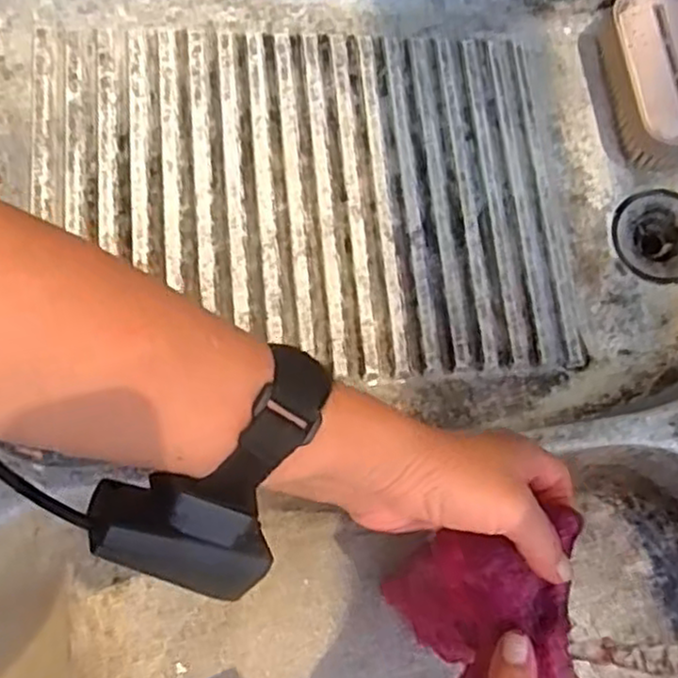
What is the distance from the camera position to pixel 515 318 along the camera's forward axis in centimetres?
45.0

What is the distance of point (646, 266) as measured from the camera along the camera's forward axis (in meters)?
0.479

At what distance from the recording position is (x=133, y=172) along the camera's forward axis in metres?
0.446

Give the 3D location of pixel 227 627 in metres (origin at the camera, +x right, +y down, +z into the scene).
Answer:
(-0.081, 0.211, 0.519)

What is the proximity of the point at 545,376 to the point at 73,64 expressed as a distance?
1.169 ft

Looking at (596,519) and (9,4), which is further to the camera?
(596,519)

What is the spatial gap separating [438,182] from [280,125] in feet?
0.361

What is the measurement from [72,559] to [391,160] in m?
0.335

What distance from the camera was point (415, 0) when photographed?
512 millimetres

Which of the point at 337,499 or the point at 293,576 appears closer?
the point at 337,499

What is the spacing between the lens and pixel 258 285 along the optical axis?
1.431 ft

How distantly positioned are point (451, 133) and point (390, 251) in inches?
3.94

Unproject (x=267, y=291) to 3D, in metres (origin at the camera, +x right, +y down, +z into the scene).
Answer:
(-0.043, -0.029, 0.434)

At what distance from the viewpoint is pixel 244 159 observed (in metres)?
0.458

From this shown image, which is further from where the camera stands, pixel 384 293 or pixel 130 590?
pixel 130 590

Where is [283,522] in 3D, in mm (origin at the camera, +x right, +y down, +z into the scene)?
(-40, 134, 519)

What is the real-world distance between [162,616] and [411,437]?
0.309 metres

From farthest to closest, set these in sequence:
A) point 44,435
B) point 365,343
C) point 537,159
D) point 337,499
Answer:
point 537,159, point 365,343, point 337,499, point 44,435

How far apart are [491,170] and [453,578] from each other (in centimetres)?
26.9

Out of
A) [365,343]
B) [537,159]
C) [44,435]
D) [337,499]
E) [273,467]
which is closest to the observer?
[44,435]

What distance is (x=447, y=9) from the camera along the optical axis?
52.0 centimetres

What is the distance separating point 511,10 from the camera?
0.523 meters

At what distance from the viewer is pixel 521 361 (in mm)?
443
